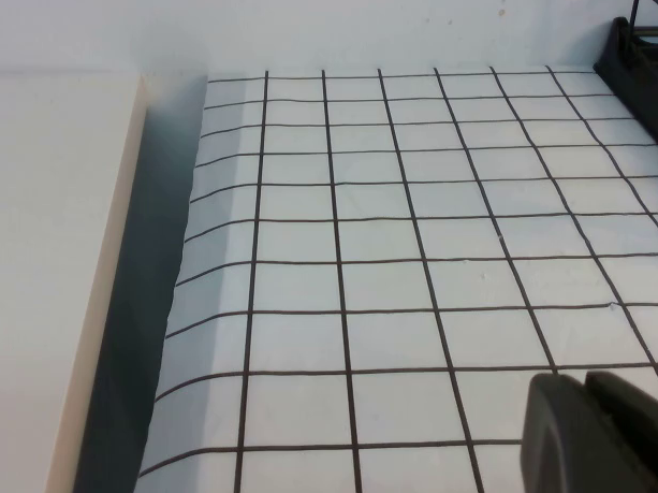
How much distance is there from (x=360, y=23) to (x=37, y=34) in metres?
0.274

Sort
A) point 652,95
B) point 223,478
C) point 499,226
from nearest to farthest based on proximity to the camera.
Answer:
point 223,478, point 499,226, point 652,95

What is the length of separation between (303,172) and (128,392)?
0.242 meters

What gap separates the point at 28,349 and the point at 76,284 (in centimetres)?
5.0

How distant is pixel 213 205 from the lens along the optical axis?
45.5cm

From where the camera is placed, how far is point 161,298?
2.044ft

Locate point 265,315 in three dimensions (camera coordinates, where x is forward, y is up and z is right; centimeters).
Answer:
(37.5, -4.0, -3.6)

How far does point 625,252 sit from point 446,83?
24.6cm

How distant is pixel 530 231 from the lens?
442mm

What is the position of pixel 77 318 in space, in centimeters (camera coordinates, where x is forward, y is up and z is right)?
(35.5, -3.9, -13.6)

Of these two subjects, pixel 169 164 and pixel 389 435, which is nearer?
pixel 389 435

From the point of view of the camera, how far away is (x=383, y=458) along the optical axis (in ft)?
1.014

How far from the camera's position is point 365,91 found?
0.583m

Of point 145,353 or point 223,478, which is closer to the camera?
point 223,478

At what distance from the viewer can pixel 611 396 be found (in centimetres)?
9.7

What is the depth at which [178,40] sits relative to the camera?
1.871 feet

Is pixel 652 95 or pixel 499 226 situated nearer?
pixel 499 226

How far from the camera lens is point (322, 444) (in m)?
0.313

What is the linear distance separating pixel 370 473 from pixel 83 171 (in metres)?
0.294

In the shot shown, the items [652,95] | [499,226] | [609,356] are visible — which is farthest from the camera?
[652,95]

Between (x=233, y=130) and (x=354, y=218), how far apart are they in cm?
14.5

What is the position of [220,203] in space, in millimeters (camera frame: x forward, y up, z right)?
(455, 30, -76)

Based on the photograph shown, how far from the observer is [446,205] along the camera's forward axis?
460mm
